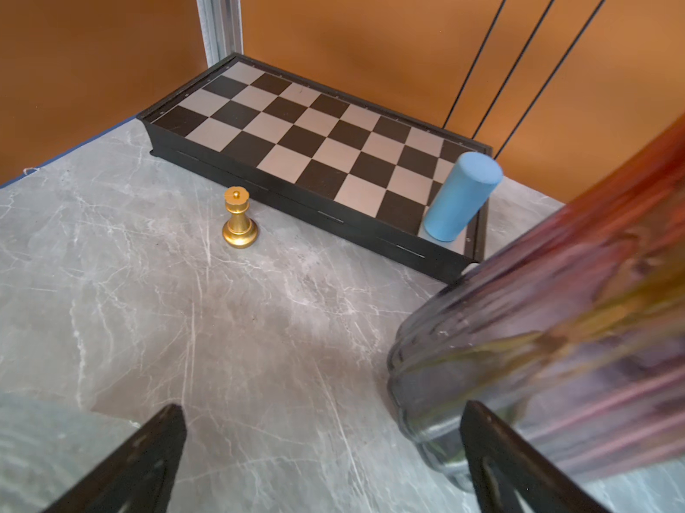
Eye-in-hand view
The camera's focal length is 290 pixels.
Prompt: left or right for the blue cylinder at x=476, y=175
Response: right

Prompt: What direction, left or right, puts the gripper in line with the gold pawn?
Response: left

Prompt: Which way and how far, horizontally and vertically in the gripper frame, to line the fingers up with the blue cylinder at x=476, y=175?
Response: right by 9.6 cm, then up by 4.7 cm

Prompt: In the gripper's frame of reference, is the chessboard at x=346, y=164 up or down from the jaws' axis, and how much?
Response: up by 3.7 cm

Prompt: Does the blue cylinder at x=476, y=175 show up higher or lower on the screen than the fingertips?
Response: higher

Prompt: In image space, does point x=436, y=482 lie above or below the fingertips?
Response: below

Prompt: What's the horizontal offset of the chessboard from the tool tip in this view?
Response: right by 2.0 cm

